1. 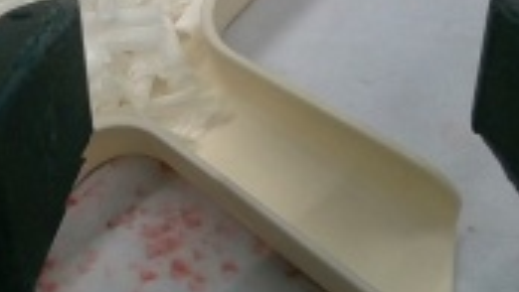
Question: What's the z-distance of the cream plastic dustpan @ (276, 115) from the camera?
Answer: Roughly 149 mm

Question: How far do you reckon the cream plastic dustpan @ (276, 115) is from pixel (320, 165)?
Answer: Roughly 16 mm

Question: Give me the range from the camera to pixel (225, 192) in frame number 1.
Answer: Roughly 139 mm

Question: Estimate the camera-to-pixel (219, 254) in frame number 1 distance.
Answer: Roughly 140 mm

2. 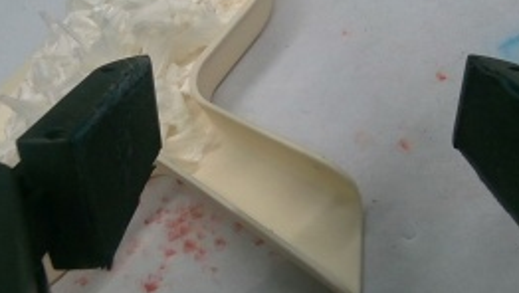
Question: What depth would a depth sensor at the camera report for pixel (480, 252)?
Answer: Roughly 118 mm

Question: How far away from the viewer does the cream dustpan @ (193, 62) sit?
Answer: Roughly 166 mm

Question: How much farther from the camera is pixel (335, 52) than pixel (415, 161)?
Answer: Roughly 27 mm

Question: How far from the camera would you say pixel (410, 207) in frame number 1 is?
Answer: Roughly 139 mm

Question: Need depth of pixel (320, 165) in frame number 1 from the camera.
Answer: Roughly 146 mm

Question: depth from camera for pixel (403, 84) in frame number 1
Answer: Roughly 152 mm

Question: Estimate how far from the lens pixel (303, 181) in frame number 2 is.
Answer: Roughly 143 mm

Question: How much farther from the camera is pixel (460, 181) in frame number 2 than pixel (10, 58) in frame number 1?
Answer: 43 mm

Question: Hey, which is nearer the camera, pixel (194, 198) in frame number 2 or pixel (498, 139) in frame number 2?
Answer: Pixel (498, 139) in frame number 2

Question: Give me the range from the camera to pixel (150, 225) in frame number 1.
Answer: Roughly 145 mm

